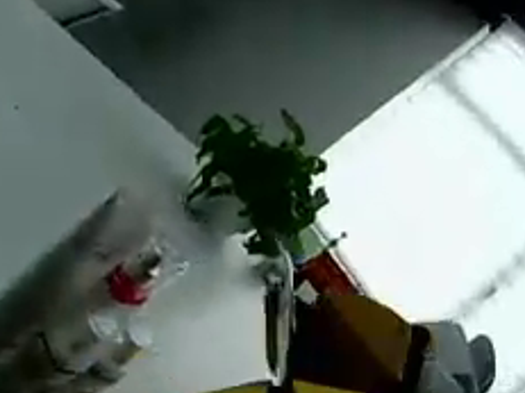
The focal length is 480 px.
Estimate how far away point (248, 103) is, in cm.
298.1
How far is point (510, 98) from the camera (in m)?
2.568
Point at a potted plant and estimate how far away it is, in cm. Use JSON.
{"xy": [264, 180], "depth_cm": 110.0}
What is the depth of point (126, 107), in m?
1.264
